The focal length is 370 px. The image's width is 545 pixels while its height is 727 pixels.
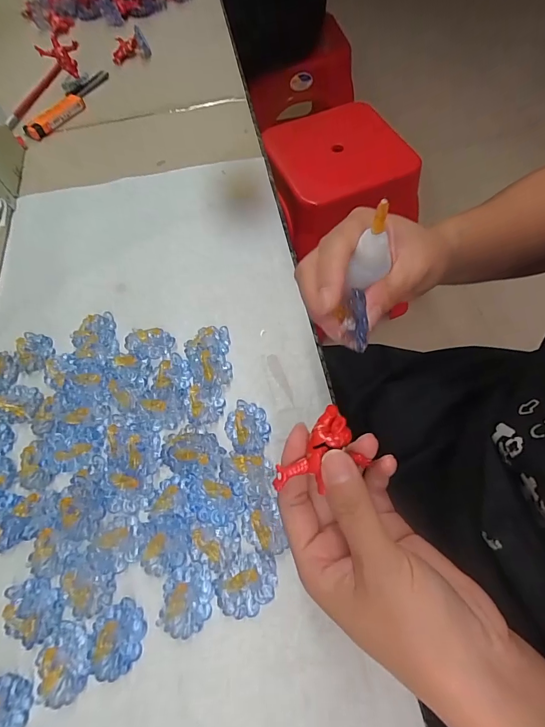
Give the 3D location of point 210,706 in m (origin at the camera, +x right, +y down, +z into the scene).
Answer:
(-0.034, 0.187, 0.207)

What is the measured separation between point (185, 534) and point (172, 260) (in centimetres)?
23.4

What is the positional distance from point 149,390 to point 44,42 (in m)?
0.635

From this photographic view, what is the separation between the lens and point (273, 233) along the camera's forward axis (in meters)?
0.352

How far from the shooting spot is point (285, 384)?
284 mm

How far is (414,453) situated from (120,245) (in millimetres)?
337

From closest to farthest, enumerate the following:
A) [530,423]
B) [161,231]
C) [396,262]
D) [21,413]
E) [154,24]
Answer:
1. [396,262]
2. [530,423]
3. [21,413]
4. [161,231]
5. [154,24]

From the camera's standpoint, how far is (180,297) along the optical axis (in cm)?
32.8

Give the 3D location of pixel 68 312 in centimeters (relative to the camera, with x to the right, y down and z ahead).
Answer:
(-17.9, -4.5, 32.6)

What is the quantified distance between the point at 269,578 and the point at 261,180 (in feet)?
1.177

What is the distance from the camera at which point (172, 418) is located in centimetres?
27.3

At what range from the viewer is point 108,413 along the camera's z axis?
0.280 meters

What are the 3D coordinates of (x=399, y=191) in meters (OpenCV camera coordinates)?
(0.257, -0.350, 0.740)

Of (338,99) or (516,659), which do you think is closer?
(516,659)

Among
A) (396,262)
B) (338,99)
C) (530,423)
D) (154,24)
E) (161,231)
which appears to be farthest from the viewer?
(338,99)

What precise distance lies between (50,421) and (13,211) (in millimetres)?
252

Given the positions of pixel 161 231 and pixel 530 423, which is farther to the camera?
pixel 161 231

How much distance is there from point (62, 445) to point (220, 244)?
21.4 centimetres

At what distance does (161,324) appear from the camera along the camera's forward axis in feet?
1.039

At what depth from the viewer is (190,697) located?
8.22 inches

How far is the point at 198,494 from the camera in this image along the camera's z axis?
9.74 inches

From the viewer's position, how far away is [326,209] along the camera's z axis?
2.395 ft

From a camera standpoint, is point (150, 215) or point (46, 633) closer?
point (46, 633)
